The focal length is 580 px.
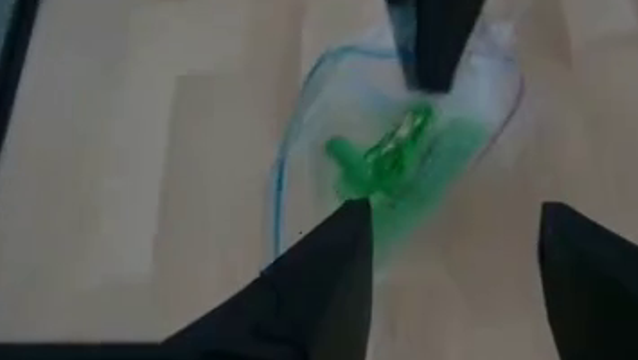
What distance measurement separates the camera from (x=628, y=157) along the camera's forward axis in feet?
1.016

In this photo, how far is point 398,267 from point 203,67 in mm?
187

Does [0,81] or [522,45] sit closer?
[522,45]

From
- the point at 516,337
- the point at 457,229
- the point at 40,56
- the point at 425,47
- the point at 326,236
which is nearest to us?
the point at 326,236

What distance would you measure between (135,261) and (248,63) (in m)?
0.140

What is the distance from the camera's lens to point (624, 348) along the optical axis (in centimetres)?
6.8

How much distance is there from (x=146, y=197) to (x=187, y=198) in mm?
27

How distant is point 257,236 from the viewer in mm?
350

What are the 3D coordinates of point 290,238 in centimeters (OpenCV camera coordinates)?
(-1.5, 3.3, 34.5)

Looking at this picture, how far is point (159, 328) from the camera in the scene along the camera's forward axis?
1.140ft

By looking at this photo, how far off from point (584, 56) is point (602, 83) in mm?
21

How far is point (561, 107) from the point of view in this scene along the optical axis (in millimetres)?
328

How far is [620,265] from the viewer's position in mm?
72

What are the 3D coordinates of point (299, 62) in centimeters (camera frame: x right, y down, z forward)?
(-1.2, -7.7, 38.0)

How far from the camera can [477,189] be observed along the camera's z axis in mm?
325

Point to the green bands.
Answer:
(389,162)

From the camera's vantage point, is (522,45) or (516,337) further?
(522,45)

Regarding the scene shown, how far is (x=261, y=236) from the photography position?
0.350 metres
